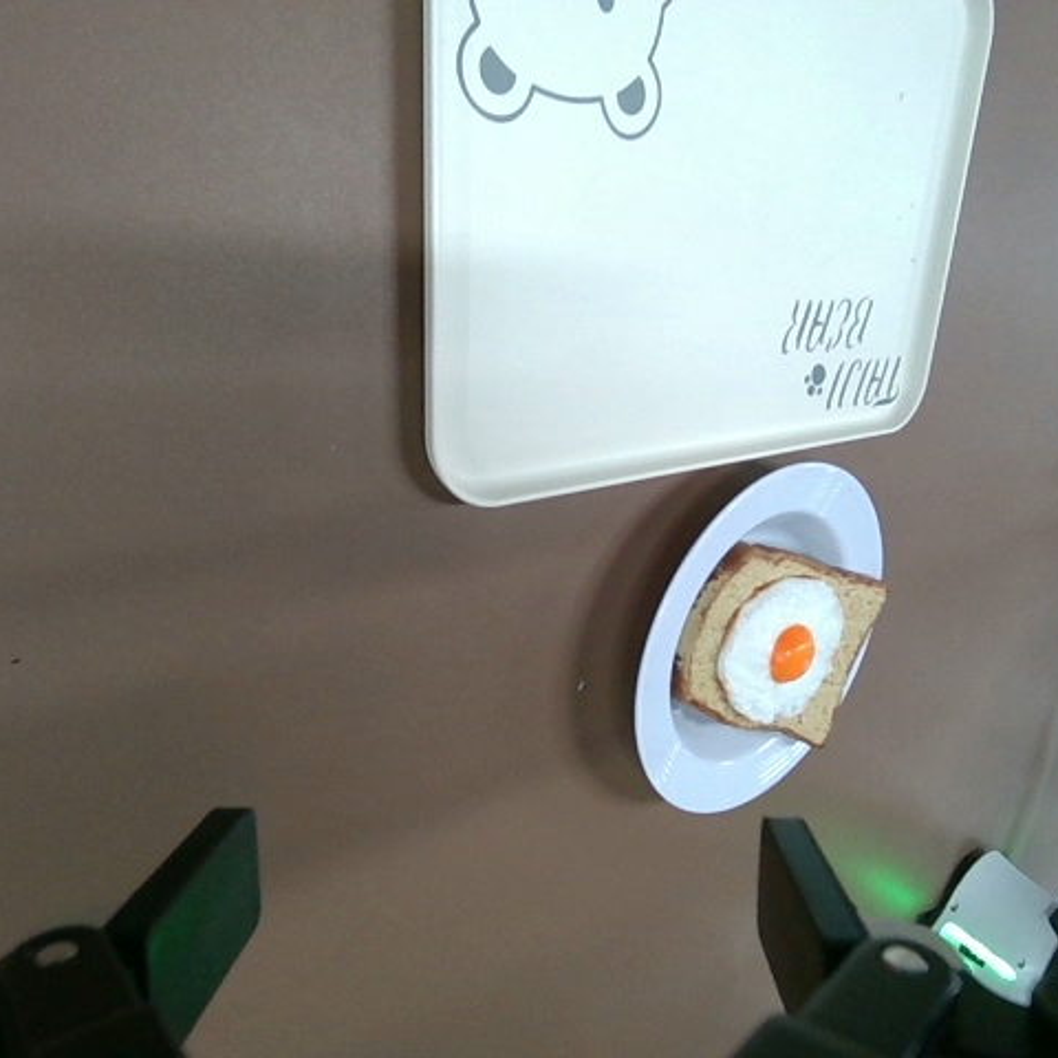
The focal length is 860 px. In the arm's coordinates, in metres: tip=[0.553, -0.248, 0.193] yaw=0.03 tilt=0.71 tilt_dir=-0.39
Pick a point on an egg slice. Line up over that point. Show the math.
Egg slice: pixel (785, 629)
Spot straight below the gripper: (200, 568)
Error right in the image ≈ 0.300 m
Error up in the image ≈ -0.108 m
Image right, in the arm's axes = (cos(yaw), sin(yaw)) = (cos(0.03), sin(0.03)) = (1.000, 0.030)
Image up, in the arm's axes = (-sin(yaw), cos(yaw)) = (-0.030, 1.000)
Move = error right × image right + error up × image up = 0.300 × (1.000, 0.030) + (-0.108) × (-0.030, 1.000) = (0.303, -0.099) m
New position = tip + move = (0.553, -0.248) + (0.303, -0.099) = (0.856, -0.347) m
Length of the move = √(0.303² + (-0.099)²) = 0.319 m
Already lined up (within 0.02 m)? 0.319 ≥ 0.02, so no
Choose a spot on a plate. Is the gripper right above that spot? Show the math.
Plate: pixel (810, 508)
Spot straight below the gripper: (200, 568)
Error right in the image ≈ 0.328 m
Error up in the image ≈ -0.043 m, ignoring height (the point only appears above the landing spot because of the viewpoint)
Image right, in the arm's axes = (cos(yaw), sin(yaw)) = (cos(0.03), sin(0.03)) = (1.000, 0.030)
Image up, in the arm's axes = (-sin(yaw), cos(yaw)) = (-0.030, 1.000)
Move = error right × image right + error up × image up = 0.328 × (1.000, 0.030) + (-0.043) × (-0.030, 1.000) = (0.329, -0.033) m
New position = tip + move = (0.553, -0.248) + (0.329, -0.033) = (0.882, -0.281) m
Length of the move = √(0.329² + (-0.033)²) = 0.331 m
Lined up (within 0.02 m)? 0.331 ≥ 0.02, so no
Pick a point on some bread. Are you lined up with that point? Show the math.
Bread: pixel (750, 567)
Spot straight below the gripper: (200, 568)
Error right in the image ≈ 0.282 m
Error up in the image ≈ -0.068 m
Image right, in the arm's axes = (cos(yaw), sin(yaw)) = (cos(0.03), sin(0.03)) = (1.000, 0.030)
Image up, in the arm's axes = (-sin(yaw), cos(yaw)) = (-0.030, 1.000)
Move = error right × image right + error up × image up = 0.282 × (1.000, 0.030) + (-0.068) × (-0.030, 1.000) = (0.284, -0.060) m
New position = tip + move = (0.553, -0.248) + (0.284, -0.060) = (0.837, -0.308) m
Length of the move = √(0.284² + (-0.060)²) = 0.290 m
Lined up (within 0.02 m)? 0.290 ≥ 0.02, so no
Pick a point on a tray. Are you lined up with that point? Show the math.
Tray: pixel (693, 199)
Spot straight below the gripper: (200, 568)
Error right in the image ≈ 0.247 m
Error up in the image ≈ 0.125 m
Image right, in the arm's axes = (cos(yaw), sin(yaw)) = (cos(0.03), sin(0.03)) = (1.000, 0.030)
Image up, in the arm's axes = (-sin(yaw), cos(yaw)) = (-0.030, 1.000)
Move = error right × image right + error up × image up = 0.247 × (1.000, 0.030) + 0.125 × (-0.030, 1.000) = (0.243, 0.132) m
New position = tip + move = (0.553, -0.248) + (0.243, 0.132) = (0.796, -0.116) m
Length of the move = √(0.243² + 0.132²) = 0.277 m
Lined up (within 0.02 m)? 0.277 ≥ 0.02, so no
